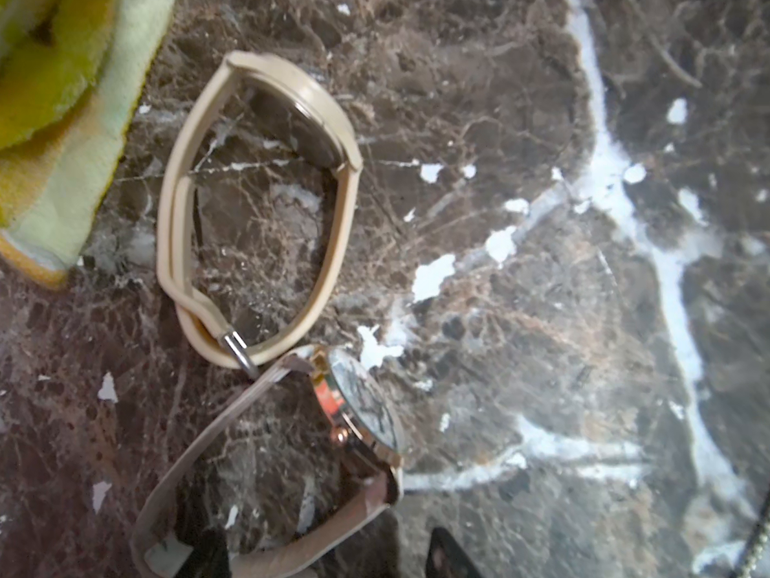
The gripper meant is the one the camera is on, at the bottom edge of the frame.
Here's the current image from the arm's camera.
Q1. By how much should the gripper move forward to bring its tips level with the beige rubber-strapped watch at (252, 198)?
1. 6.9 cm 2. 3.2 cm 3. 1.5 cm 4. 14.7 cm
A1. 1

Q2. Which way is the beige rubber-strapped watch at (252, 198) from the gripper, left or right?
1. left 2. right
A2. 1

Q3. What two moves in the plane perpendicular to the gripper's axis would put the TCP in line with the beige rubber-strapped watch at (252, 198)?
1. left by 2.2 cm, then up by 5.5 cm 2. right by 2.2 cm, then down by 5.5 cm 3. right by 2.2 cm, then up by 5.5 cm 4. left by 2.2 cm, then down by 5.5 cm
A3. 1

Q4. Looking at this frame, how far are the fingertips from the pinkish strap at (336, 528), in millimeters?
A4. 16 mm

